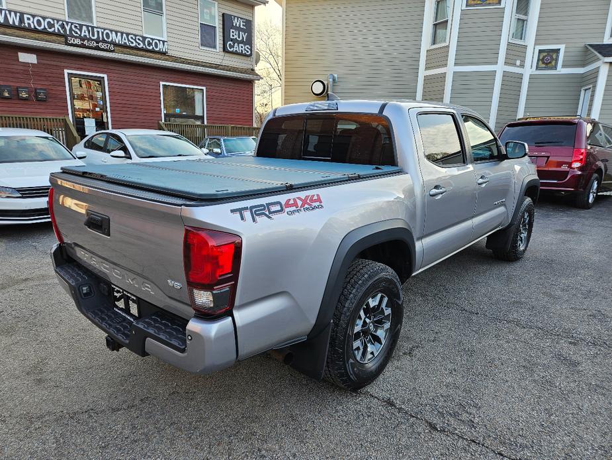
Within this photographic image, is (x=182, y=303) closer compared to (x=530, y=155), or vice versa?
(x=182, y=303)

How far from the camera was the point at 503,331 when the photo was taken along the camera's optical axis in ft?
11.2

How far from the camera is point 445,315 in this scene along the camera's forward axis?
3709mm

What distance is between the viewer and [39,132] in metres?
7.65

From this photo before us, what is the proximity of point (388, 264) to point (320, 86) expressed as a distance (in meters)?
4.83

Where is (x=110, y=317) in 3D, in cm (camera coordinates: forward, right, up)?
(244, -117, -52)

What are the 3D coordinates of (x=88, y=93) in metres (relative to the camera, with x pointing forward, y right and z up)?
(13.05, -6.96, 4.38)

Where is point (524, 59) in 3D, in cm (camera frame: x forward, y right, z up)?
(1461, 784, 612)

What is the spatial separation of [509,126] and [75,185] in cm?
854

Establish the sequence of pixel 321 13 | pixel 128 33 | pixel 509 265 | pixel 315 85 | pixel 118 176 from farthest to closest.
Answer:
pixel 321 13
pixel 128 33
pixel 315 85
pixel 509 265
pixel 118 176

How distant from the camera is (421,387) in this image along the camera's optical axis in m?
2.67

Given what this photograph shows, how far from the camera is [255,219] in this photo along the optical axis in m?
1.89

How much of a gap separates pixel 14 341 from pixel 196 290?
7.64 ft

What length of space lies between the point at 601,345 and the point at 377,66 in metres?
15.5

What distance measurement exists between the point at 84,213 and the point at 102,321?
0.65 m

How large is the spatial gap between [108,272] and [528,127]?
8.52 metres

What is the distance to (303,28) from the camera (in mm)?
17578

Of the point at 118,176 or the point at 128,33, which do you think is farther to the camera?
the point at 128,33

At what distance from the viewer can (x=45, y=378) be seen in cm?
273

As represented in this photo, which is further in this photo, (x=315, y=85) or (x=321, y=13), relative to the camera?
(x=321, y=13)

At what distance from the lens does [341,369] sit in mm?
2402

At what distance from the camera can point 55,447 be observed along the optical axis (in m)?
2.14

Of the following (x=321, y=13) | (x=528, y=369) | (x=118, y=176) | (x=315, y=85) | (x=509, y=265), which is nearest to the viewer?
(x=118, y=176)
